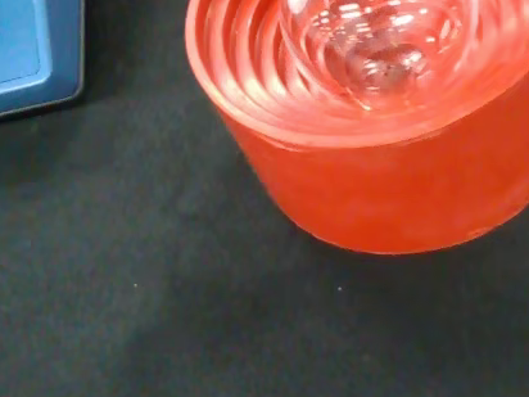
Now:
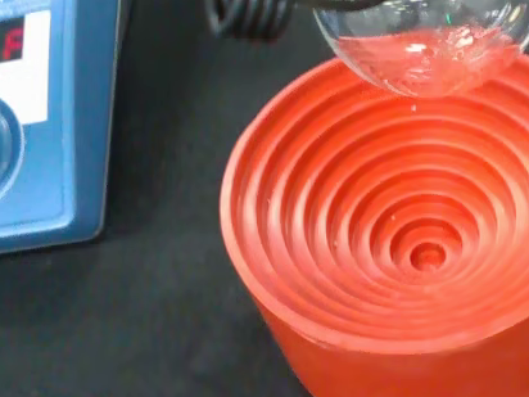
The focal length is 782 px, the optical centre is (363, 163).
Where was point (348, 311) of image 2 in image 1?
[316, 123]
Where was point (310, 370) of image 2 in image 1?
[285, 187]
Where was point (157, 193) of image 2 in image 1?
[135, 56]
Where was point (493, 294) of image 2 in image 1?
[457, 94]
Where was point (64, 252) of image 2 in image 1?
[49, 117]
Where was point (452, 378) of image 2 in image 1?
[419, 173]
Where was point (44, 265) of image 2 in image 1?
[30, 130]
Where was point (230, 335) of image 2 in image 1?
[213, 178]
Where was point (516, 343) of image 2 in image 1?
[479, 133]
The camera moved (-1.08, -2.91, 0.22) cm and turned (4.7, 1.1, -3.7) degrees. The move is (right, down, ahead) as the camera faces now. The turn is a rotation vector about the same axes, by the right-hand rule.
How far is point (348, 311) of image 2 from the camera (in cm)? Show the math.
In image 1: (316, 123)
Lens distortion: small
With the camera's turn undone = (316, 123) rotated by (-4.7, -1.1, 3.7) degrees = (302, 184)
Shift in y = 184 - 311 = -127 px
Pixels from centre = 184 - 163 = 21 px
Depth = (focal length * move down - pixels from centre * move ahead) / shift = (782 * (-2.91) - 21 * 0.22) / (-127) = (-2275.62 - 4.62) / (-127) = -2280.24 / (-127) = 18.0 cm
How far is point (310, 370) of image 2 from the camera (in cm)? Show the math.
In image 1: (285, 187)
Lens distortion: small
With the camera's turn undone = (285, 187) rotated by (-4.7, -1.1, 3.7) degrees = (266, 246)
Shift in y = 246 - 370 = -124 px
Pixels from centre = 246 - 163 = 83 px
Depth = (focal length * move down - pixels from centre * move ahead) / shift = (782 * (-2.91) - 83 * 0.22) / (-124) = (-2275.62 - 18.26) / (-124) = -2293.88 / (-124) = 18.5 cm
